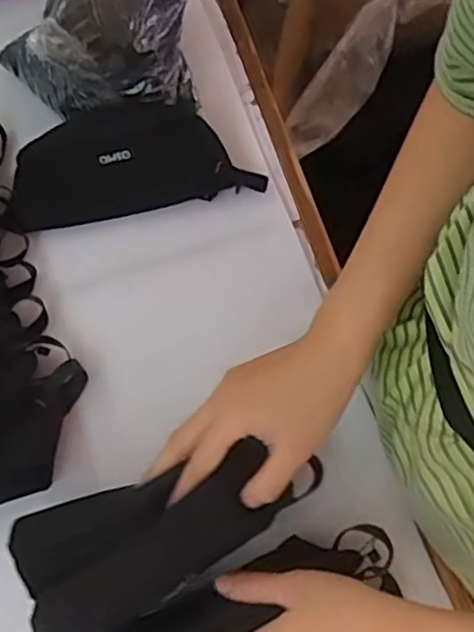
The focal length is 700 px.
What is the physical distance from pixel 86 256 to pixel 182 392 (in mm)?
151

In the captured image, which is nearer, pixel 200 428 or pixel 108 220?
pixel 200 428

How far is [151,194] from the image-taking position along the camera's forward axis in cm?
63.3

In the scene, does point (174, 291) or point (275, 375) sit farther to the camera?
point (174, 291)

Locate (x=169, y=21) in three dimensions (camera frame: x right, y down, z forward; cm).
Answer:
(-5.9, -25.7, 60.6)

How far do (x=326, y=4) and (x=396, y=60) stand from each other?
13.7cm

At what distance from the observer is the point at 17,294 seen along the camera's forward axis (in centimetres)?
62.9

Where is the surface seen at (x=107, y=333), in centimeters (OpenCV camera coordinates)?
(-11.2, 1.5, 61.5)

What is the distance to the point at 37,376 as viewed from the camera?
602 mm

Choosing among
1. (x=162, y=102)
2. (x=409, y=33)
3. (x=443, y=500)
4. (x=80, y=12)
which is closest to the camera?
(x=443, y=500)

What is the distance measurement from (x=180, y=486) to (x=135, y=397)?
149mm

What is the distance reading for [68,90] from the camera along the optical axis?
2.004 ft

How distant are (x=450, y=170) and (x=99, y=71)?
0.310 metres

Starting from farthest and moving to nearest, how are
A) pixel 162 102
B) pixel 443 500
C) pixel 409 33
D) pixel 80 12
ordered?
pixel 409 33 → pixel 162 102 → pixel 80 12 → pixel 443 500

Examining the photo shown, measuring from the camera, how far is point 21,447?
568 mm

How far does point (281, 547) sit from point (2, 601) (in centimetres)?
22.1

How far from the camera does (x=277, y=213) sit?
2.103 ft

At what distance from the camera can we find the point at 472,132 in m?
0.425

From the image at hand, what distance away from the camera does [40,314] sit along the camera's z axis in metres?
0.609

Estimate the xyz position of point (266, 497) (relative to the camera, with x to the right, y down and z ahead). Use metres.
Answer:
(0.019, 0.113, 0.447)

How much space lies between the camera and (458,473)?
0.422 m

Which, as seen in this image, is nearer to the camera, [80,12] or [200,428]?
[200,428]

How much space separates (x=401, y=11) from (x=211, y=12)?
0.462m
